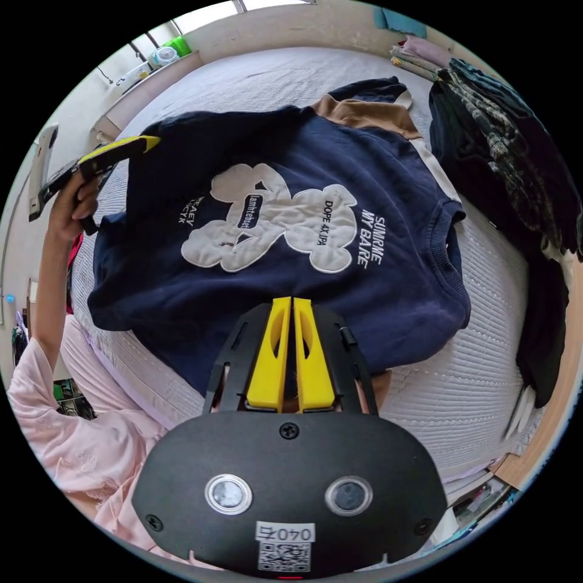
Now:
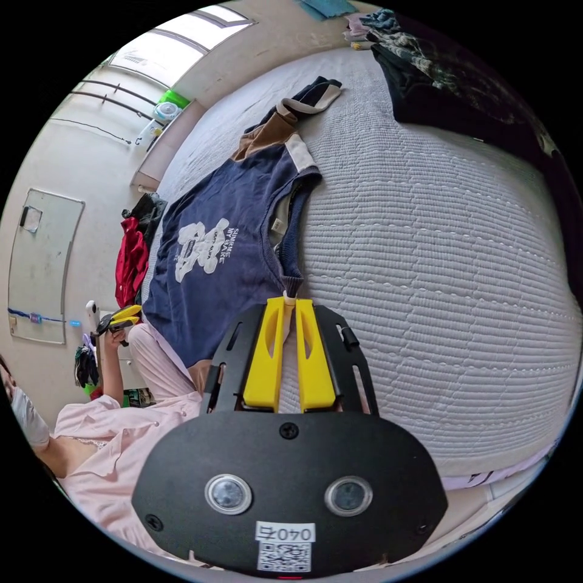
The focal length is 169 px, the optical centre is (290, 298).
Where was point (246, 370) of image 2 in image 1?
on the gripper
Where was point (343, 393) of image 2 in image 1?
on the gripper
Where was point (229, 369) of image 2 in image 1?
on the gripper
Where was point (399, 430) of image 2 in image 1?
on the gripper
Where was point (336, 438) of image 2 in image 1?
on the gripper
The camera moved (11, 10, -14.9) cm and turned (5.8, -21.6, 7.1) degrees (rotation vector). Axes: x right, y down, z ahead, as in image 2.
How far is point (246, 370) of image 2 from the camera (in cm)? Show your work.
Match in image 1: it moves with the camera, so can't triangulate
Depth by eye: about 6.9 cm
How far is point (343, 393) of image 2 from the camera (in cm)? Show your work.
Match in image 1: it moves with the camera, so can't triangulate
Depth by eye: about 6.0 cm
